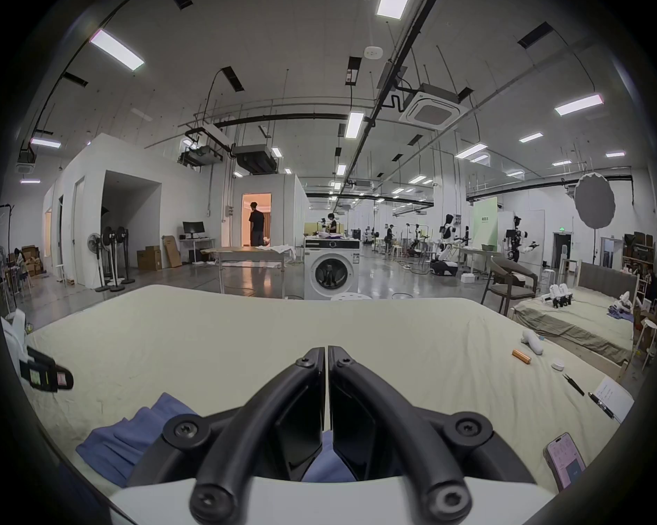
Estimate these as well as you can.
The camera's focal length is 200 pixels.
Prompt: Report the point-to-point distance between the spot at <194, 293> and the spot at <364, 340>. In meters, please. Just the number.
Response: 0.93

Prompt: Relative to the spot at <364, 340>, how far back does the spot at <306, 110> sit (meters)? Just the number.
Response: 4.62

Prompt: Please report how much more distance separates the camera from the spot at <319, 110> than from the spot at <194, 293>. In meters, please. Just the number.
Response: 4.24

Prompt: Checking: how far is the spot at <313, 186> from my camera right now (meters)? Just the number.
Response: 8.53

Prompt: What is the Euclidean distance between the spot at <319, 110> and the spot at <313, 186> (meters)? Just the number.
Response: 3.69

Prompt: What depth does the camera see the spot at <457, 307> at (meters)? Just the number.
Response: 0.84

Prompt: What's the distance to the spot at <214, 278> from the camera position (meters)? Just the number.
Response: 3.71

